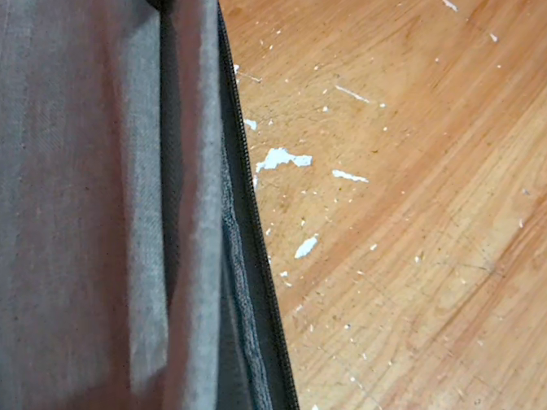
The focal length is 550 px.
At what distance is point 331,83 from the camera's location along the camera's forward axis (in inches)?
12.99

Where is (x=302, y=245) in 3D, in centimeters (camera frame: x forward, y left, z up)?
(28.2, -1.2, -1.8)

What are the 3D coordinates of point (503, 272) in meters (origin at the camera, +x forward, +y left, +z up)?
(0.309, -0.113, -0.032)

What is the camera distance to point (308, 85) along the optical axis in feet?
1.06

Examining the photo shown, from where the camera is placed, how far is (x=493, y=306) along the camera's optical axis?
0.30 m

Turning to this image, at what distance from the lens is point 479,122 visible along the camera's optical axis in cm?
34.8

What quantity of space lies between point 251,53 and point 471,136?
0.14 m

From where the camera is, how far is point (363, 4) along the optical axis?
364 millimetres

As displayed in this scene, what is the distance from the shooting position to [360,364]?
26.6cm

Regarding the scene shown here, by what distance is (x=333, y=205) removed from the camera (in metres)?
0.30

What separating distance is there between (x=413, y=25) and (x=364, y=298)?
0.586ft

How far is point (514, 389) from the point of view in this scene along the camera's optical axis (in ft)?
0.93

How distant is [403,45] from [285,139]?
0.11m

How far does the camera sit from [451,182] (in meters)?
0.32

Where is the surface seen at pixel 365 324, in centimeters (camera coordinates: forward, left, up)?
(27.4, -4.0, -5.2)
